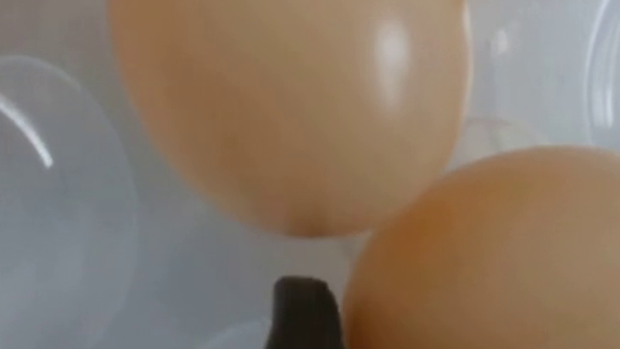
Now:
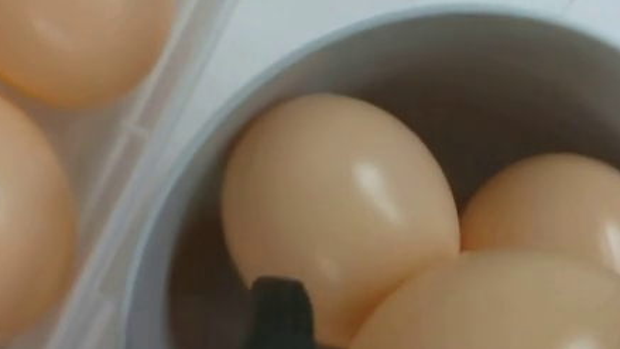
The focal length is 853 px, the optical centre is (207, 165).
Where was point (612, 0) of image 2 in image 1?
out of view
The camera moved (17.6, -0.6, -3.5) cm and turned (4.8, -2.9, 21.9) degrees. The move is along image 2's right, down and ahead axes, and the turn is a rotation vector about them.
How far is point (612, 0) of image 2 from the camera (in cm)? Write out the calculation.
In image 1: out of view, so can't triangulate
Estimated depth ≈ 19.7 cm
